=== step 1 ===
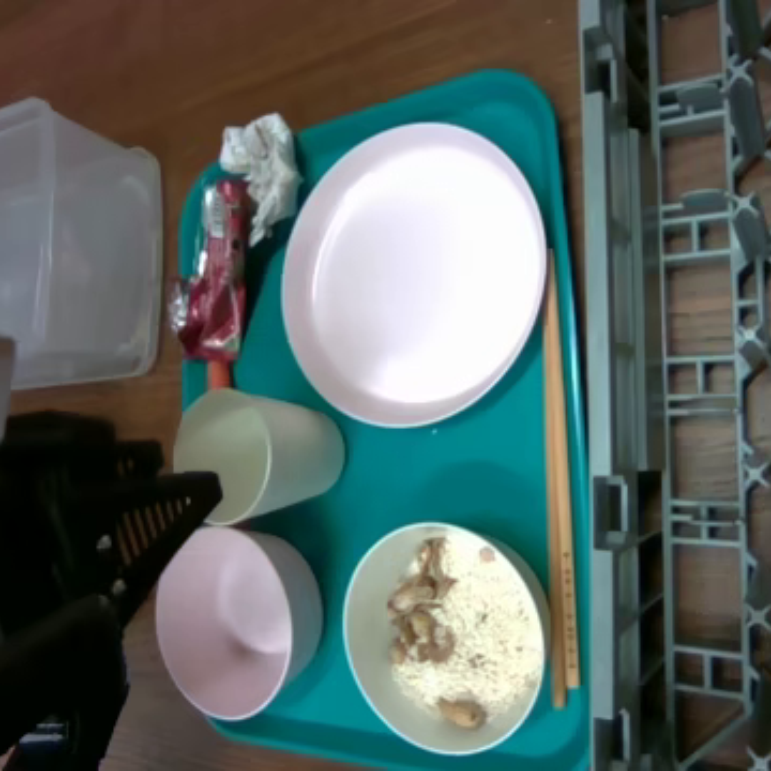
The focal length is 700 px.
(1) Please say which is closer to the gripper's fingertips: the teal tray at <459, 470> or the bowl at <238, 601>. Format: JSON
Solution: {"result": "teal tray"}
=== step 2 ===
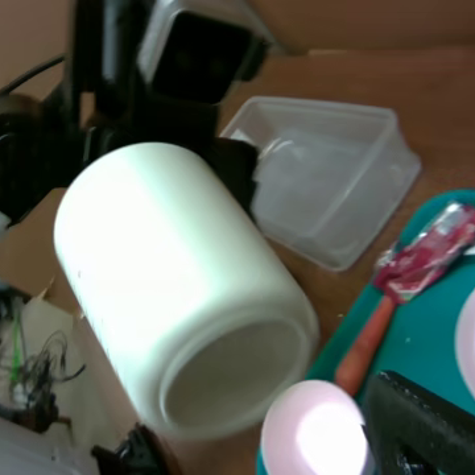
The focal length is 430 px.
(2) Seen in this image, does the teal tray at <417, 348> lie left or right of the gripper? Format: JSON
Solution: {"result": "right"}
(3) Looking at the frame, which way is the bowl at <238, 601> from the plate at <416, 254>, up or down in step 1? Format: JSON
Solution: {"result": "down"}
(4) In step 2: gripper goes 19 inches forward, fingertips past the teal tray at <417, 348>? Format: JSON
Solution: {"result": true}
